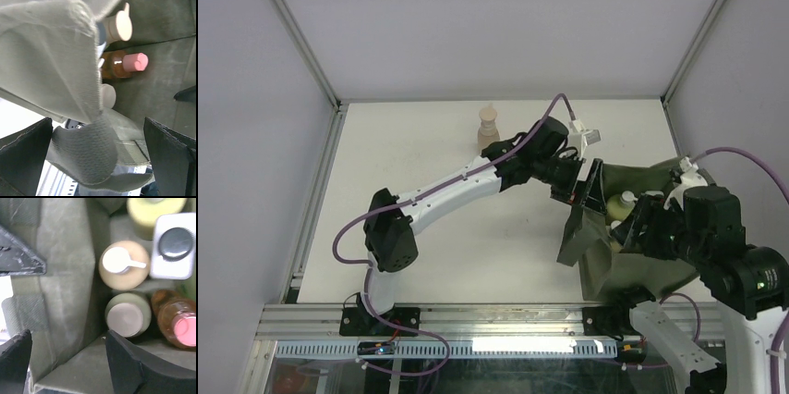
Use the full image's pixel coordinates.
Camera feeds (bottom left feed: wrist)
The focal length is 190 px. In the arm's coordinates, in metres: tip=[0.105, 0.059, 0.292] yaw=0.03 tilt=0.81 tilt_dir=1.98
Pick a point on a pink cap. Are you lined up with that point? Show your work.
Pink cap: pixel (183, 322)
Going straight down, the gripper lands at: (104, 308)
Error right in the image: about 0.094 m
Error up in the image: about -0.002 m
Image right, in the arm's axes = (cos(yaw), sin(yaw)) = (cos(0.03), sin(0.03)) = (1.000, 0.030)
Image up, in the arm's axes = (-sin(yaw), cos(yaw)) = (-0.030, 1.000)
Move = error right * image right + error up * image up = 0.094 * (1.000, 0.030) + (-0.002) * (-0.030, 1.000) = (0.094, 0.001) m
New position = tip + move = (0.105, 0.059) + (0.094, 0.001) = (0.199, 0.060) m
Distance to move = sqrt(0.094^2 + 0.001^2) = 0.094 m
Lined up (within 0.02 m)? 0.094 >= 0.02, so no
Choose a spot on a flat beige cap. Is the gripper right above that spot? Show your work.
Flat beige cap: pixel (128, 315)
Going straight down, the gripper lands at: (104, 308)
Error right in the image: about 0.036 m
Error up in the image: about -0.005 m
Image right, in the arm's axes = (cos(yaw), sin(yaw)) = (cos(0.03), sin(0.03)) = (1.000, 0.030)
Image up, in the arm's axes = (-sin(yaw), cos(yaw)) = (-0.030, 1.000)
Move = error right * image right + error up * image up = 0.036 * (1.000, 0.030) + (-0.005) * (-0.030, 1.000) = (0.036, -0.004) m
New position = tip + move = (0.105, 0.059) + (0.036, -0.004) = (0.141, 0.055) m
Distance to move = sqrt(0.036^2 + (-0.004)^2) = 0.036 m
Lined up (within 0.02 m)? 0.036 >= 0.02, so no
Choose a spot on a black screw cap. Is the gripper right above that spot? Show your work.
Black screw cap: pixel (175, 245)
Going straight down, the gripper lands at: (104, 308)
Error right in the image: about 0.083 m
Error up in the image: about 0.079 m
Image right, in the arm's axes = (cos(yaw), sin(yaw)) = (cos(0.03), sin(0.03)) = (1.000, 0.030)
Image up, in the arm's axes = (-sin(yaw), cos(yaw)) = (-0.030, 1.000)
Move = error right * image right + error up * image up = 0.083 * (1.000, 0.030) + 0.079 * (-0.030, 1.000) = (0.081, 0.081) m
New position = tip + move = (0.105, 0.059) + (0.081, 0.081) = (0.186, 0.140) m
Distance to move = sqrt(0.081^2 + 0.081^2) = 0.115 m
Lined up (within 0.02 m)? 0.115 >= 0.02, so no
